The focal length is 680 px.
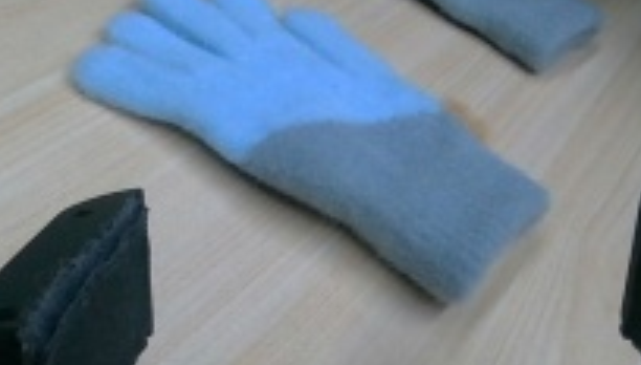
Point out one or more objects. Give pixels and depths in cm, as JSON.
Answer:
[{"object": "plain glove", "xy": [306, 117], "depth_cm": 18.9}]

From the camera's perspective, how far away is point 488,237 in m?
0.17

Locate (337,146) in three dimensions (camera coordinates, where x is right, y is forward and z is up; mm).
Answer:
(5, 180, 10)

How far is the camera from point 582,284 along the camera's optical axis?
19.4cm

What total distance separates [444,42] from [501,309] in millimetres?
121

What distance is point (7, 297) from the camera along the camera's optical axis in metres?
0.07

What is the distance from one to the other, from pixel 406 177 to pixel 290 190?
3.1cm

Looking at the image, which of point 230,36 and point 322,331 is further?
point 230,36

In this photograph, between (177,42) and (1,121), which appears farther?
(177,42)

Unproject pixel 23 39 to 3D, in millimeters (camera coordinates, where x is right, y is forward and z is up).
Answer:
(-85, 196, 41)

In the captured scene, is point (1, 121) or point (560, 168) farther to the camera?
point (560, 168)

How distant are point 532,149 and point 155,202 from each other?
0.426 ft

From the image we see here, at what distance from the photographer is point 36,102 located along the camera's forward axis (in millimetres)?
182

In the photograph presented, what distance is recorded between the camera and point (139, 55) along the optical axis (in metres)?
0.20

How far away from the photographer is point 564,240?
8.05 inches

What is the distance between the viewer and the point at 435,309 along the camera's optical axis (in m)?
0.17

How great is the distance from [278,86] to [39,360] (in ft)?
0.46

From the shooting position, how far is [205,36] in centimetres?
20.9
